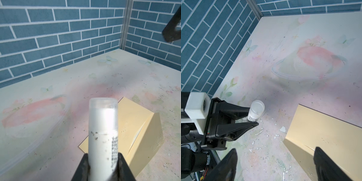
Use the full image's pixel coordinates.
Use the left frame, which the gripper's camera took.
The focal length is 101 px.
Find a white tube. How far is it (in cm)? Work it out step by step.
Location: (103, 125)
Endpoints: (88, 139), (117, 139)
Apparent size = 117 - 88 = 29 px
Real size ≈ 2.3 cm
Depth = focal length × real size / apparent size = 101 × 2.3 / 29 = 8.0 cm
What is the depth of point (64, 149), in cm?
23.6
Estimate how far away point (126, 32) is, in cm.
71.9
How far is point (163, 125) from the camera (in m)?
0.30
